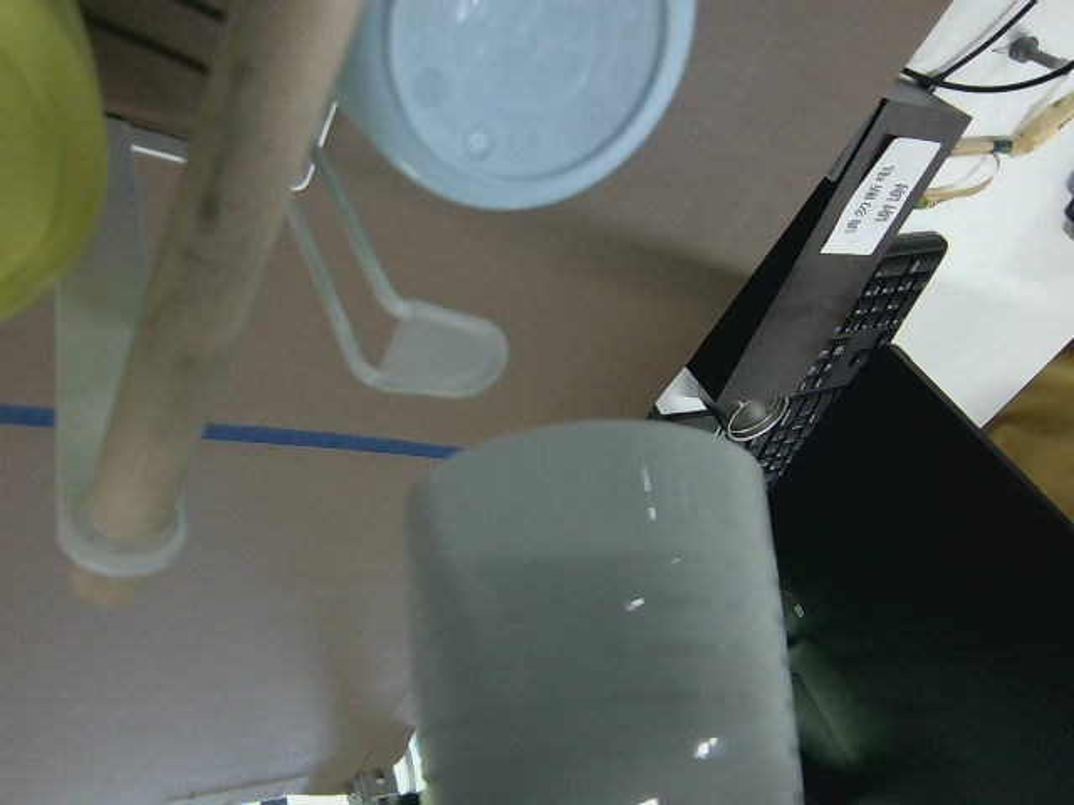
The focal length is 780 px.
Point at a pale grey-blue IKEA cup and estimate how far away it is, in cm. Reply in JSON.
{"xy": [604, 623], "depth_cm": 11.7}
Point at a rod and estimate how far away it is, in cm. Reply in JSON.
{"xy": [203, 285], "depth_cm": 10.4}
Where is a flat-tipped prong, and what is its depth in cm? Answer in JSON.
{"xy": [428, 356], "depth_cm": 15.0}
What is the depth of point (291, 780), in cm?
62.1
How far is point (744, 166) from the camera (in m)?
0.369
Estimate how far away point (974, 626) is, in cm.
42.1
